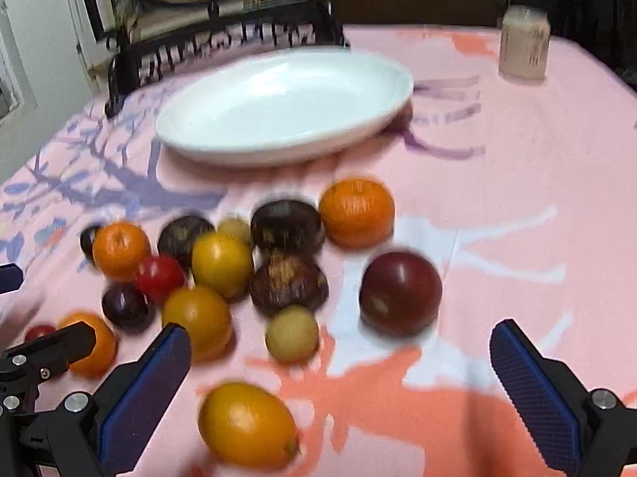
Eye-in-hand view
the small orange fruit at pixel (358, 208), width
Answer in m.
Close to 0.042m.
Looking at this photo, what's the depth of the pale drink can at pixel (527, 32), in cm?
The pale drink can at pixel (527, 32) sits about 34.5cm away.
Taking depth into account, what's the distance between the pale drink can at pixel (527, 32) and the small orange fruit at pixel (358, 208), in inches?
My estimate is 13.4in.
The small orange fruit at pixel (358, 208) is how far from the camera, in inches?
Roughly 7.8in from the viewpoint.
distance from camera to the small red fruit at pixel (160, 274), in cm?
It's roughly 17.5cm from the lens.
